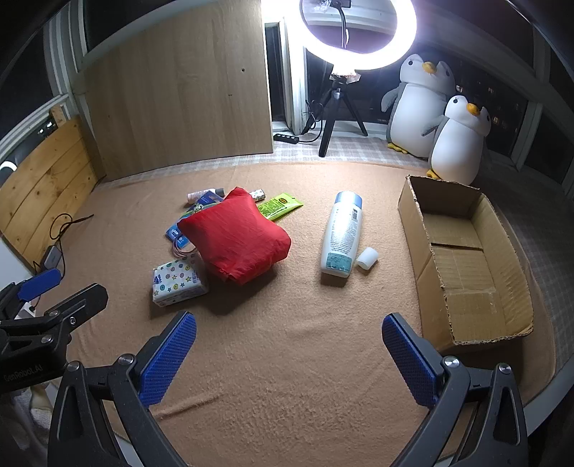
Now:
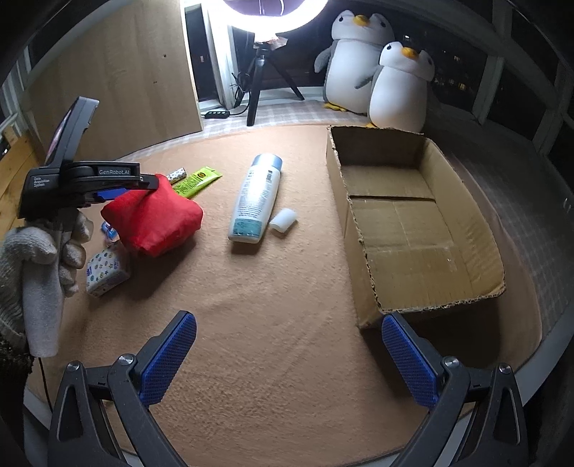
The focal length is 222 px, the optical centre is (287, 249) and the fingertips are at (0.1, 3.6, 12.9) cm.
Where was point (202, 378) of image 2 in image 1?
[288, 396]
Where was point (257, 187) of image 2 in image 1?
[345, 225]
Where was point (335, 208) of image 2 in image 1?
[408, 251]
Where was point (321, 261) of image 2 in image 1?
[398, 298]
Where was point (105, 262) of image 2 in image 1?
[180, 273]
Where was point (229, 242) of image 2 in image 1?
[318, 273]
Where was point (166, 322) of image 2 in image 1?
[251, 342]
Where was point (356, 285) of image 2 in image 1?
[428, 321]
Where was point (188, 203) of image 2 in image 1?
[276, 229]
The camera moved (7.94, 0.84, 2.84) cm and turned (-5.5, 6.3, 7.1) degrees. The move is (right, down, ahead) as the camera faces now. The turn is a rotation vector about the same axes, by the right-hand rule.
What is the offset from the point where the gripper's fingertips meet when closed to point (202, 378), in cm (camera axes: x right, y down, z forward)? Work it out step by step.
Match in image 1: (288, 396)
Lens distortion: too large to triangulate
Estimated depth ≈ 17.9 cm
Right of the camera ≈ -8.3 cm
Down from the camera ≈ 12.6 cm
Offset = (right, down, depth) − fingertips = (-8.3, 12.6, 17.9) − (0.1, 3.6, 12.9) = (-8.4, 9.0, 5.0) cm
Between the fingers? no
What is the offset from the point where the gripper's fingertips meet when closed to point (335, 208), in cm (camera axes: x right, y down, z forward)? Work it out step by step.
Match in image 1: (408, 251)
Lens distortion: too large to triangulate
Estimated depth ≈ 28.1 cm
Right of the camera ≈ 6.3 cm
Down from the camera ≈ -5.3 cm
Offset = (right, down, depth) − fingertips = (6.3, -5.3, 28.1) − (0.1, 3.6, 12.9) = (6.2, -8.9, 15.2) cm
Between the fingers? no
